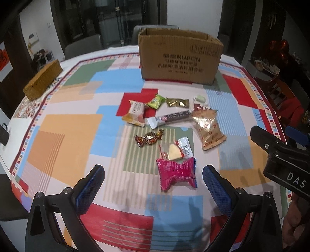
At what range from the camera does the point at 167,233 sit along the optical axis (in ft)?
0.472

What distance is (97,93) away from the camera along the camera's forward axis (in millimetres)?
332

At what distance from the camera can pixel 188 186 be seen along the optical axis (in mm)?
190

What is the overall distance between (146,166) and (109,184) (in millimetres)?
79

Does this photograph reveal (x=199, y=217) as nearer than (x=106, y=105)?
Yes

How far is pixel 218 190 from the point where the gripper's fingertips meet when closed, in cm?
7.7

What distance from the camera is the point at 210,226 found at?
143 mm

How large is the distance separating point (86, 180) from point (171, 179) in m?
0.130

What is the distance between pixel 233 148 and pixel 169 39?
0.304 metres

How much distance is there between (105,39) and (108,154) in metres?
1.723

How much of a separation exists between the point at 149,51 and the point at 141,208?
1.176ft

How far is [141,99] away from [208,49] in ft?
0.754

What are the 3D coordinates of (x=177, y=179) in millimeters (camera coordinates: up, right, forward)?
(-76, 38, 177)

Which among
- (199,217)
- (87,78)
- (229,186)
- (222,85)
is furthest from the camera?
(87,78)

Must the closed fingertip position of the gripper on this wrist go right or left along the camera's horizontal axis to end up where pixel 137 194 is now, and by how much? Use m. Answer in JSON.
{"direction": "left", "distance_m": 0.028}

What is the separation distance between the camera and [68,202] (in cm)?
5.2

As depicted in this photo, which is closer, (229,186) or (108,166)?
(229,186)

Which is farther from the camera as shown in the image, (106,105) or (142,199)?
(106,105)

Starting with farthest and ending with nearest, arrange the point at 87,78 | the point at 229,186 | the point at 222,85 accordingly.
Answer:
the point at 87,78 > the point at 222,85 > the point at 229,186

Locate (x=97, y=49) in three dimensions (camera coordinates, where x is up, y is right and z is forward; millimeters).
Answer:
(602, -408, 652)

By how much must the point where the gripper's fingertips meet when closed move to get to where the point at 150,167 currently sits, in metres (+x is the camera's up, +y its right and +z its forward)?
(-0.031, -0.004, 0.083)

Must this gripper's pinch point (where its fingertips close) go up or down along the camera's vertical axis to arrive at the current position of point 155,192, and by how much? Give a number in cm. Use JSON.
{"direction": "down", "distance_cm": 7.0}

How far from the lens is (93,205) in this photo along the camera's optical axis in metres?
0.170

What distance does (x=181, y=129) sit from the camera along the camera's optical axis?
0.255 meters

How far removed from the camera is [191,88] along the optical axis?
0.330m

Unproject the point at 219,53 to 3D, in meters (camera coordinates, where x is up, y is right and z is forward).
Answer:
(0.211, 0.179, 0.235)

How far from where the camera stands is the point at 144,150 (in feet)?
0.760
